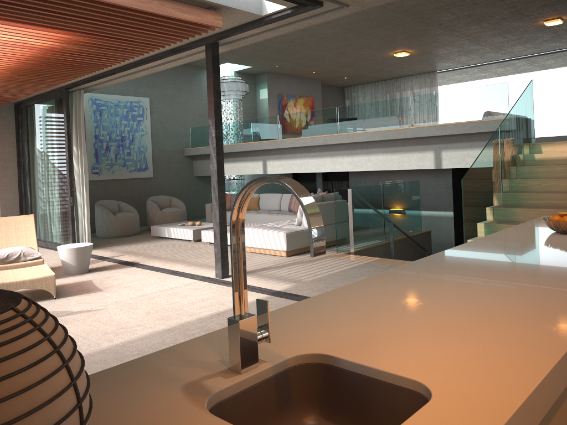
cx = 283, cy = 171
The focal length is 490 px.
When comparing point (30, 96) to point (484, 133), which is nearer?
point (484, 133)

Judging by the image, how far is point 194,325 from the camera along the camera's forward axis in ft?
14.3

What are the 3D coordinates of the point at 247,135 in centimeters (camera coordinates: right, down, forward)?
(-88, -87, 1194)

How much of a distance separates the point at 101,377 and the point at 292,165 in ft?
32.8

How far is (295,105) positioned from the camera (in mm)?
15978

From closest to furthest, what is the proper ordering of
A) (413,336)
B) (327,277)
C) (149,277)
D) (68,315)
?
(413,336)
(68,315)
(327,277)
(149,277)

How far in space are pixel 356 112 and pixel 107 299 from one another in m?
6.09

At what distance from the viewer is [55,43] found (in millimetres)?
5187

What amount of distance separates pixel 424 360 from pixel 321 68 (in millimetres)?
14343

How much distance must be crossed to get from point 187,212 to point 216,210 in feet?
24.9

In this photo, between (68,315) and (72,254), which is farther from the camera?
(72,254)

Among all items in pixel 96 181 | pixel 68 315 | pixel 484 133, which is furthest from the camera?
pixel 96 181

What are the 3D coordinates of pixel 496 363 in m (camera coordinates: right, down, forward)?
(0.48, 0.43, 1.09)

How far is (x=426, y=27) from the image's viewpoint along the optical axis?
35.7 feet

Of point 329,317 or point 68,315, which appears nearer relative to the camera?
point 329,317

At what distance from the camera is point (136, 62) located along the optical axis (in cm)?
693

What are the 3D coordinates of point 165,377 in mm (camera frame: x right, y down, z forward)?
(-263, 461, 1094)

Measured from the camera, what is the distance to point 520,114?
7.40 metres

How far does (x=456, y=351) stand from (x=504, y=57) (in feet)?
49.8

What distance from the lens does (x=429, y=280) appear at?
187cm

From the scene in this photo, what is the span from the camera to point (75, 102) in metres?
9.13

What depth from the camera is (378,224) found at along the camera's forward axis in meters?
8.34

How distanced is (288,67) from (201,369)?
45.7ft
